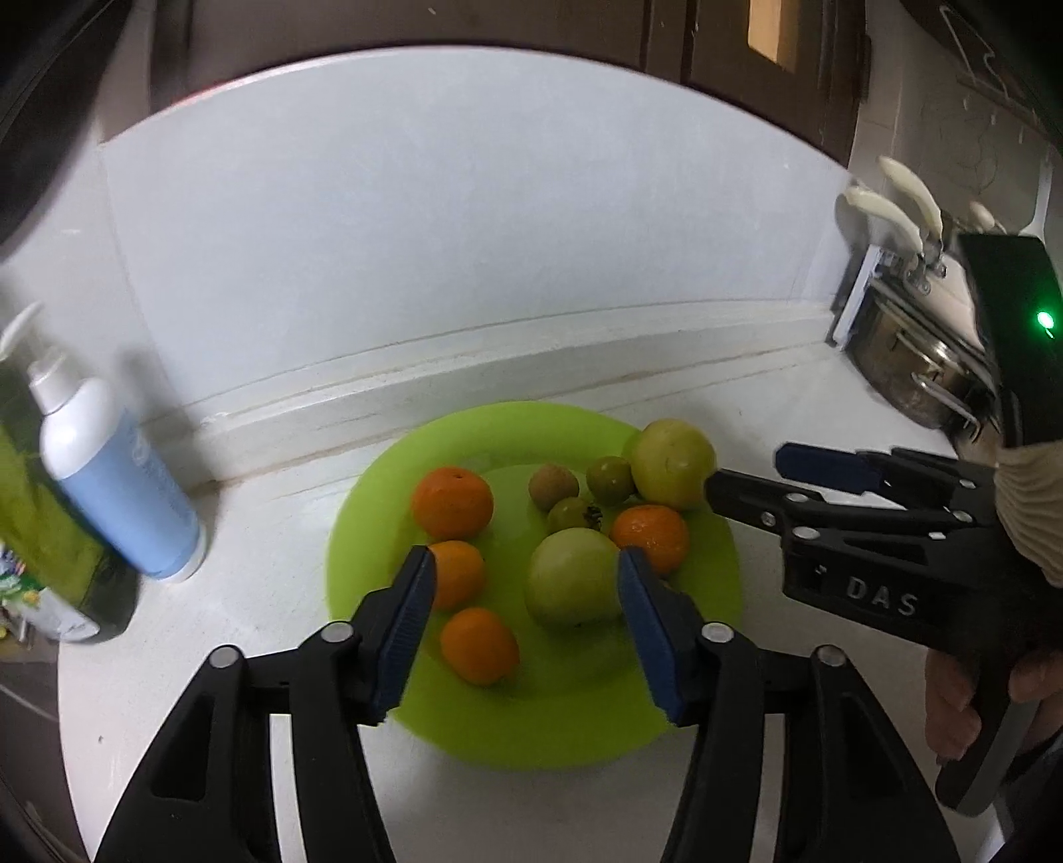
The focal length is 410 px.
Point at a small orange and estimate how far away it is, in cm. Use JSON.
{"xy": [452, 502], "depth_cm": 20.0}
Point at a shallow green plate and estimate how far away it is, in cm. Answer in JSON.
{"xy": [577, 702], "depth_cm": 15.8}
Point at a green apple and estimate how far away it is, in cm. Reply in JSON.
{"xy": [570, 588], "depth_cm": 16.3}
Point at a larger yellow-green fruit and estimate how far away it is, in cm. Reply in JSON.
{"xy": [673, 459], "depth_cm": 20.4}
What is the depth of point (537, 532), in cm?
22.8
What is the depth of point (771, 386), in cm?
36.3
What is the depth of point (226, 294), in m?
0.175
